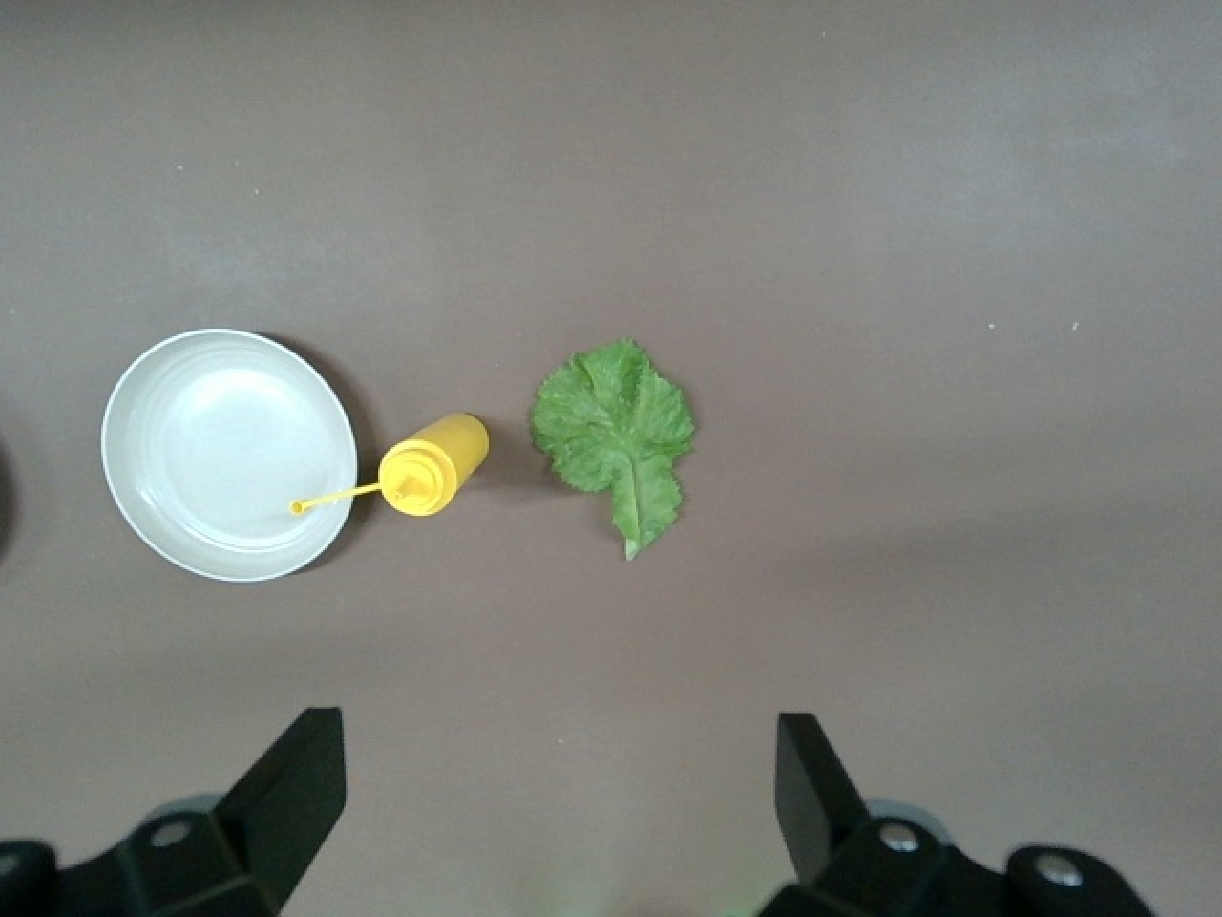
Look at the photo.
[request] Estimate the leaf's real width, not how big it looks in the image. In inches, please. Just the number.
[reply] 5.5
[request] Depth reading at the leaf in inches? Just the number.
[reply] 22.3
